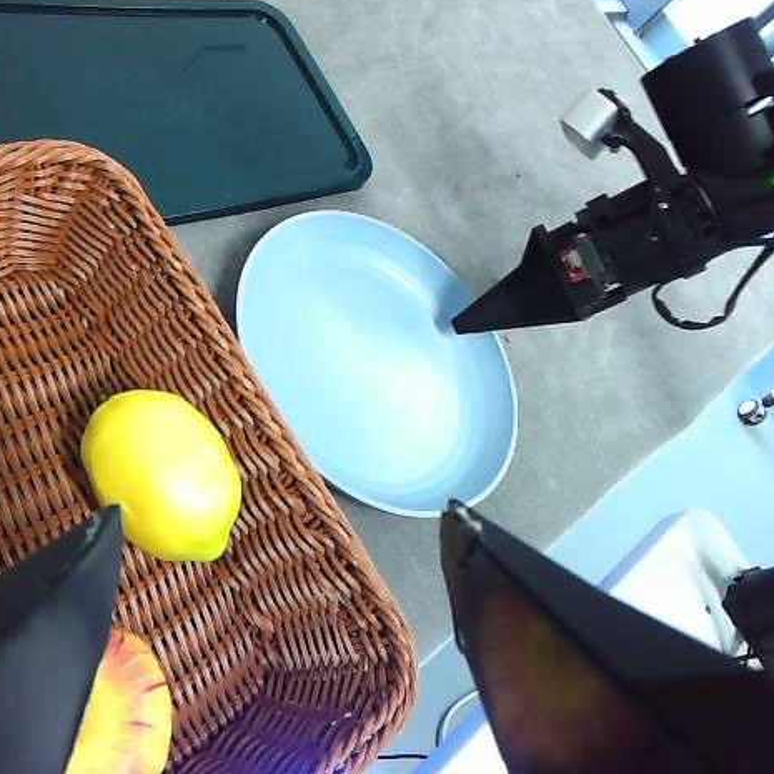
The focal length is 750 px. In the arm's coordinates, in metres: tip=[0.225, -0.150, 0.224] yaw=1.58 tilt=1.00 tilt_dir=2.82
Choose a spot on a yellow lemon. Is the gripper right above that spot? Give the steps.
Yellow lemon: pixel (162, 473)
Where the gripper would land: (30, 710)
Offset right in the image ≈ 0.024 m
Offset up in the image ≈ 0.078 m
Image right, in the arm's axes = (cos(yaw), sin(yaw)) = (cos(1.58), sin(1.58)) = (-0.009, 1.000)
Image up, in the arm's axes = (-sin(yaw), cos(yaw)) = (-1.000, -0.009)
Move = offset right · image right + offset up · image up = 0.024 · (-0.009, 1.000) + 0.078 · (-1.000, -0.009) = (-0.078, 0.023) m
Goal = tip + move = (0.225, -0.150) + (-0.078, 0.023) = (0.147, -0.127) m
Length of the move = √((-0.078)² + 0.023²) = 0.081 m
Lined up (within 0.02 m)? 0.081 ≥ 0.02, so no
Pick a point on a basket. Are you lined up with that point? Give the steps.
Basket: pixel (288, 525)
Where the gripper would land: (30, 710)
Offset right in the image ≈ 0.090 m
Offset up in the image ≈ 0.074 m
Image right, in the arm's axes = (cos(yaw), sin(yaw)) = (cos(1.58), sin(1.58)) = (-0.009, 1.000)
Image up, in the arm's axes = (-sin(yaw), cos(yaw)) = (-1.000, -0.009)
Move = offset right · image right + offset up · image up = 0.090 · (-0.009, 1.000) + 0.074 · (-1.000, -0.009) = (-0.075, 0.089) m
Goal = tip + move = (0.225, -0.150) + (-0.075, 0.089) = (0.150, -0.061) m
Length of the move = √((-0.075)² + 0.089²) = 0.116 m
Lined up (within 0.02 m)? 0.116 ≥ 0.02, so no
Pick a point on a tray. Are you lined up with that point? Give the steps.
Tray: pixel (138, 94)
Where the gripper would land: (30, 710)
Offset right in the image ≈ 0.001 m
Offset up in the image ≈ 0.349 m
Image right, in the arm's axes = (cos(yaw), sin(yaw)) = (cos(1.58), sin(1.58)) = (-0.009, 1.000)
Image up, in the arm's axes = (-sin(yaw), cos(yaw)) = (-1.000, -0.009)
Move = offset right · image right + offset up · image up = 0.001 · (-0.009, 1.000) + 0.349 · (-1.000, -0.009) = (-0.349, -0.002) m
Goal = tip + move = (0.225, -0.150) + (-0.349, -0.002) = (-0.124, -0.152) m
Length of the move = √((-0.349)² + (-0.002)²) = 0.349 m
Lined up (within 0.02 m)? 0.349 ≥ 0.02, so no
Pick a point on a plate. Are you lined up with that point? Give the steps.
Plate: pixel (438, 458)
Where the gripper would land: (30, 710)
Offset right in the image ≈ 0.218 m
Offset up in the image ≈ 0.156 m
Image right, in the arm's axes = (cos(yaw), sin(yaw)) = (cos(1.58), sin(1.58)) = (-0.009, 1.000)
Image up, in the arm's axes = (-sin(yaw), cos(yaw)) = (-1.000, -0.009)
Move = offset right · image right + offset up · image up = 0.218 · (-0.009, 1.000) + 0.156 · (-1.000, -0.009) = (-0.158, 0.217) m
Goal = tip + move = (0.225, -0.150) + (-0.158, 0.217) = (0.067, 0.067) m
Length of the move = √((-0.158)² + 0.217²) = 0.268 m
Lined up (within 0.02 m)? 0.268 ≥ 0.02, so no
